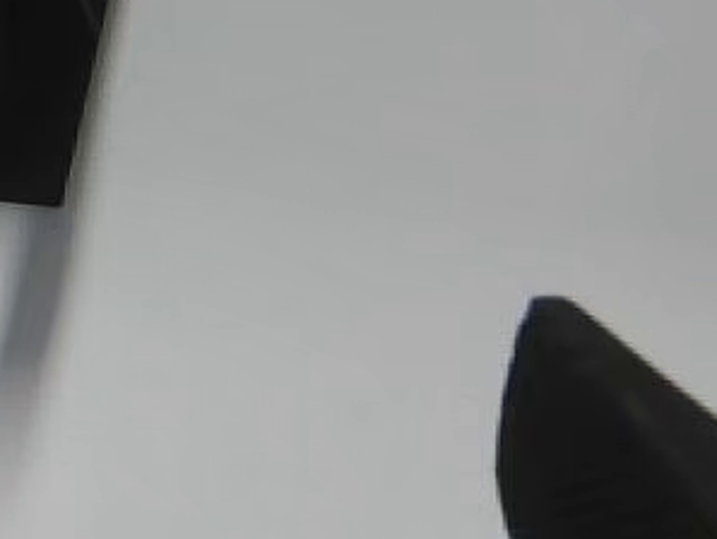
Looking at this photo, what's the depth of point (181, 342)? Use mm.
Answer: About 392 millimetres
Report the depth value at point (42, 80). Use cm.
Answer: About 43.2 centimetres
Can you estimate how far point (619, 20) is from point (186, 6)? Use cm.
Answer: About 17.9 centimetres
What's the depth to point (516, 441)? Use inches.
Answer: About 4.8 inches
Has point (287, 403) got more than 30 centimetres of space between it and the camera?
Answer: Yes
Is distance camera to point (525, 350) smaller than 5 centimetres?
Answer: No
